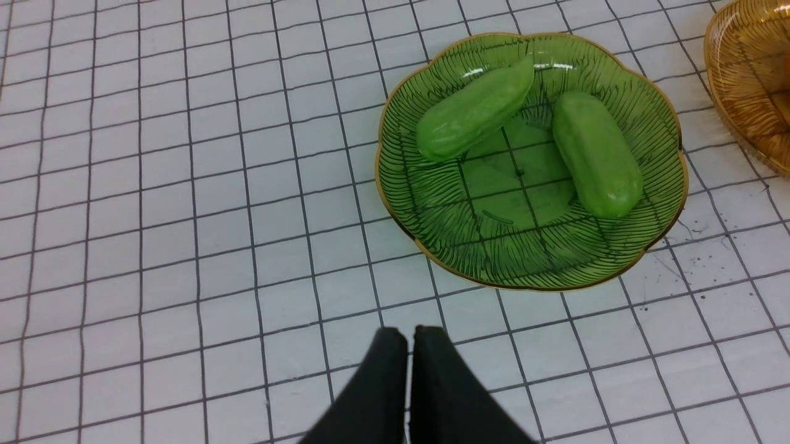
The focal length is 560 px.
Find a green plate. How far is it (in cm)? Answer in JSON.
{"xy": [506, 246], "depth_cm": 45.6}
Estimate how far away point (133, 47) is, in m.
0.58
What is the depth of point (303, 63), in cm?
55.6
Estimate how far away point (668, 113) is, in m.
0.45
